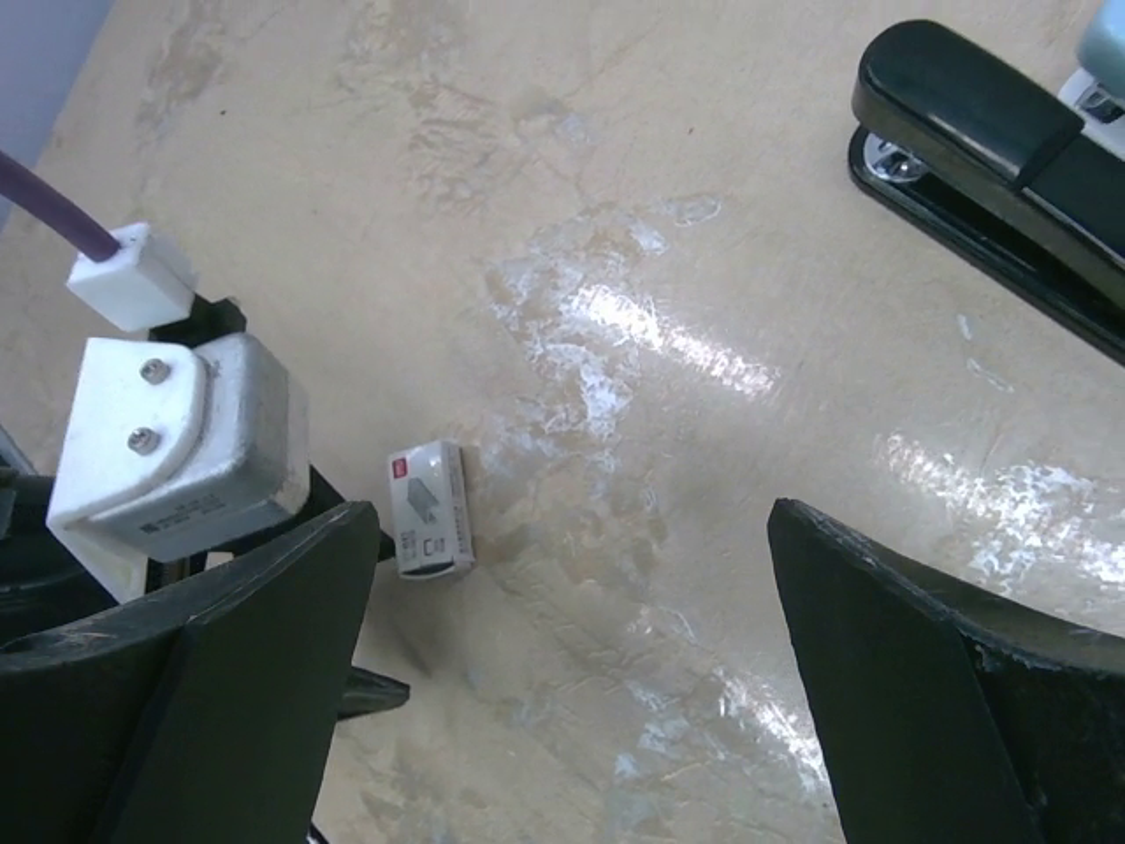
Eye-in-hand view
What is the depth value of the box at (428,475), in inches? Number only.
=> 12.1
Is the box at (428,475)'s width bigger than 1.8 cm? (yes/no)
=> Yes.
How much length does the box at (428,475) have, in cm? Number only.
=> 5.9
